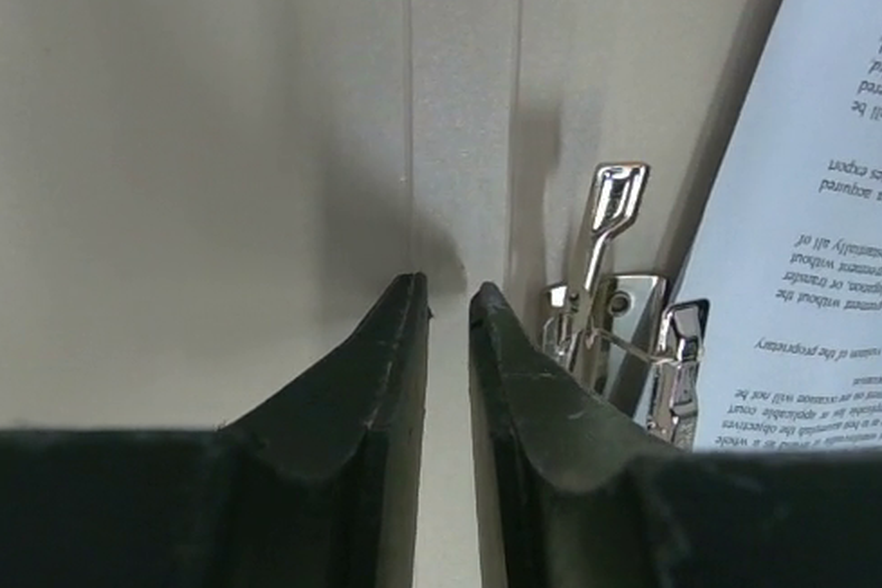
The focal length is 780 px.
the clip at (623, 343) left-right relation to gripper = right
